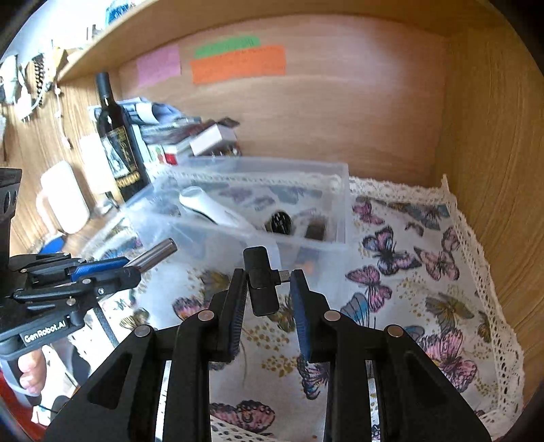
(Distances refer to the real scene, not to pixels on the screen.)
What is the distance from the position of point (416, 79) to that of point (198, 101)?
45.2 cm

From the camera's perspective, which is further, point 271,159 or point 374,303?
point 271,159

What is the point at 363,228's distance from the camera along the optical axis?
263 millimetres

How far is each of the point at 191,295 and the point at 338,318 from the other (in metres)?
0.172

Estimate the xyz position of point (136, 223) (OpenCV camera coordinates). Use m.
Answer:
(-0.158, -0.003, 0.218)

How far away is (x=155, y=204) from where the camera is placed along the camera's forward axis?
13.44 inches

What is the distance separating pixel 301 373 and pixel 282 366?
0.017 meters

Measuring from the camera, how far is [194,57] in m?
0.322

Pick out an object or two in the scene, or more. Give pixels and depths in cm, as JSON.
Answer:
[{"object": "small black USB adapter", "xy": [259, 285], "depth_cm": 11.0}, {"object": "box", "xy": [316, 251], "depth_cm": 15.4}, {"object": "cylinder", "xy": [153, 253], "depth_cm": 16.2}]

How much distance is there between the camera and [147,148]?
35.6 centimetres

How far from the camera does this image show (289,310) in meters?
0.186

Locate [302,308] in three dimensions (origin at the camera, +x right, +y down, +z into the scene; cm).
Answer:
(1.5, 3.6, 8.5)

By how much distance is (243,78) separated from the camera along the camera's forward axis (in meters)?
0.341

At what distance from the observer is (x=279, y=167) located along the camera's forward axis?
0.296 meters

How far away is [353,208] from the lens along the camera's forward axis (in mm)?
300

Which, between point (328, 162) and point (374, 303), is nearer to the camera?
point (374, 303)

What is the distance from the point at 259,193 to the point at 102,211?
0.370 metres

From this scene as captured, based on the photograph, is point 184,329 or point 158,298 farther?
point 158,298
